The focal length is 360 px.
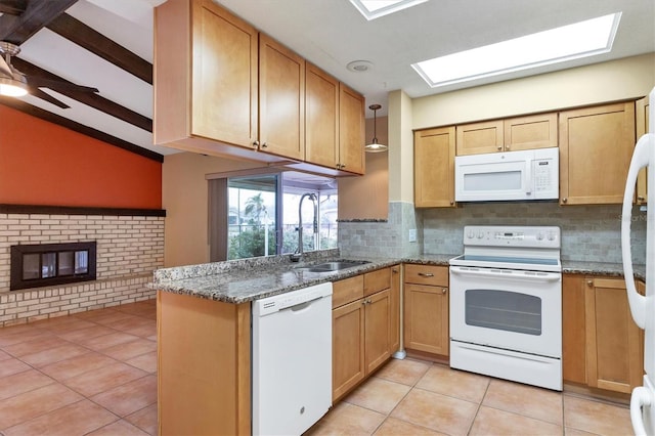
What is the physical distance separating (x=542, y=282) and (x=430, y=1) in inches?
78.8

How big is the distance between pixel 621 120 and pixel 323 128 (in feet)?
7.27

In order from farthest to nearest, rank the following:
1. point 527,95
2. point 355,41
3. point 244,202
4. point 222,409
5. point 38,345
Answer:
point 244,202 > point 38,345 > point 527,95 > point 355,41 > point 222,409

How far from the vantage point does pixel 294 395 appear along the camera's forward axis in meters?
1.85

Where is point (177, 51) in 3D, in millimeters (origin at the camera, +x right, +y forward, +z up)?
(-789, 1884, 875)

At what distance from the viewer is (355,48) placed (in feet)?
8.34

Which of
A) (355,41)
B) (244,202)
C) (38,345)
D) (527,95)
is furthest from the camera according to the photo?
(244,202)

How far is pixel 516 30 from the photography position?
229cm

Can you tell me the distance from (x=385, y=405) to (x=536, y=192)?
198cm

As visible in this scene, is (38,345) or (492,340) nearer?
(492,340)

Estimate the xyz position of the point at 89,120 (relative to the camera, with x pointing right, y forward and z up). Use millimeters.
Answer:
(-3355, 5051, 1378)

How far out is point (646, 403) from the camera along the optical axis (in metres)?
0.95

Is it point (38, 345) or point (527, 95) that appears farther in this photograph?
point (38, 345)

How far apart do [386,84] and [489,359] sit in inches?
95.2

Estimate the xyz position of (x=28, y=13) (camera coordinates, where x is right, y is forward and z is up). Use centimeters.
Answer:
(-214, 256, 146)

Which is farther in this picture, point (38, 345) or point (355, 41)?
point (38, 345)

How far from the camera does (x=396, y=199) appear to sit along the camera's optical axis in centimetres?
327

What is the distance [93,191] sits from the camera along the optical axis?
5375mm

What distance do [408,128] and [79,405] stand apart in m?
3.38

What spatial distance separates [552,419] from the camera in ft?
7.23

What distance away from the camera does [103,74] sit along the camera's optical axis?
3836 mm

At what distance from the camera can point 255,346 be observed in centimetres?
165

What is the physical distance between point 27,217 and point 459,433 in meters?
5.45
